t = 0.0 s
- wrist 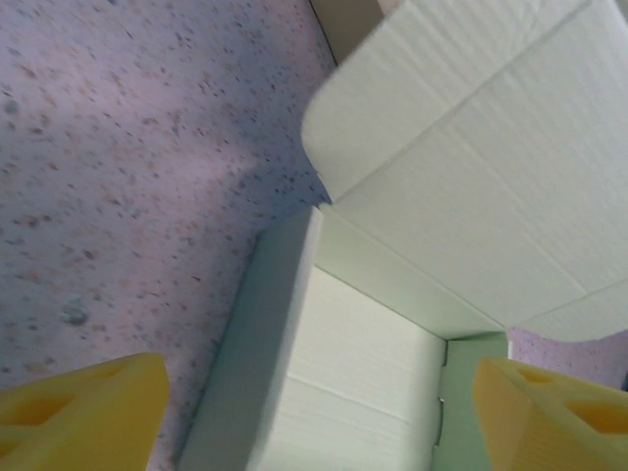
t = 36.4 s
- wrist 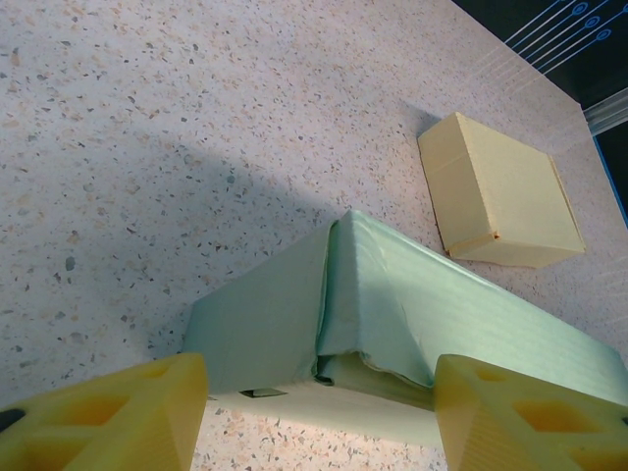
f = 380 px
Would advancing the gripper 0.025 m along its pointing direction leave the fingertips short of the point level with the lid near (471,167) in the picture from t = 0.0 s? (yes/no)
yes
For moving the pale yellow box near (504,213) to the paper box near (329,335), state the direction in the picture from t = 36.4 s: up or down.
down
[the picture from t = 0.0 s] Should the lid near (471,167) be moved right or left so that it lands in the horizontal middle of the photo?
left
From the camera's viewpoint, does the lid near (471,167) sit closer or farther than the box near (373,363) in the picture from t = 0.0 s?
closer
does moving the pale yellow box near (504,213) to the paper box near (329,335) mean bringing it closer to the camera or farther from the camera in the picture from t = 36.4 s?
closer
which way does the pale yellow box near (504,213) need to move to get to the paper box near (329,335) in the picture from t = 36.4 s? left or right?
left
